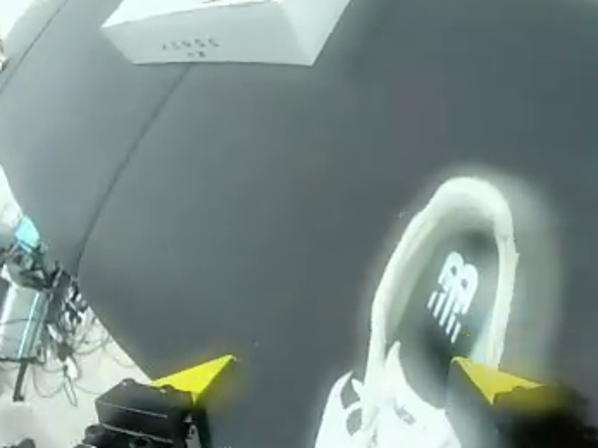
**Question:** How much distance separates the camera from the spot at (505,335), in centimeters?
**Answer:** Somewhere near 24 cm.

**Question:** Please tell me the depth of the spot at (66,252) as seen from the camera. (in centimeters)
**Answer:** 48 cm from the camera.

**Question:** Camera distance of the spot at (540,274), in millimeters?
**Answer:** Estimated at 247 mm.

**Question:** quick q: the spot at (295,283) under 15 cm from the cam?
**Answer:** no

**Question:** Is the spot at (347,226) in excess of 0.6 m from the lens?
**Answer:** no

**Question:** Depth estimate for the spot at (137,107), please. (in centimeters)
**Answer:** About 51 cm.

